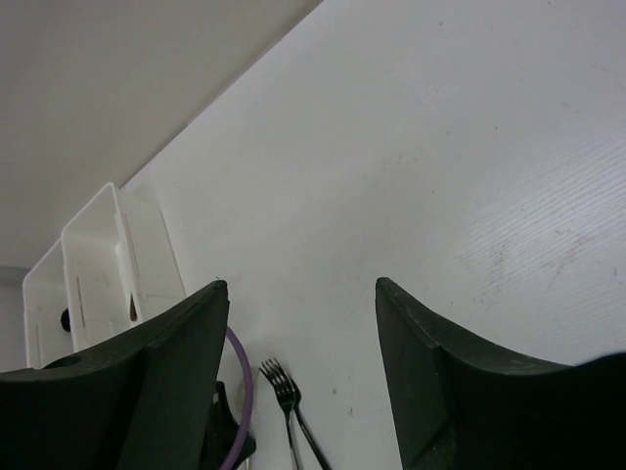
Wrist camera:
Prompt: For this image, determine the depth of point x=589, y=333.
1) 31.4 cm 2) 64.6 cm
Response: 1

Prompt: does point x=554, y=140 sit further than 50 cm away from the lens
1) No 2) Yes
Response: 1

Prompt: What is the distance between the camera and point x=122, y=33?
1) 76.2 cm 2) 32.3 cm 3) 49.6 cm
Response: 3

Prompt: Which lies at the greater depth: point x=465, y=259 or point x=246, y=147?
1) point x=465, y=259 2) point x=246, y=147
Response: 2

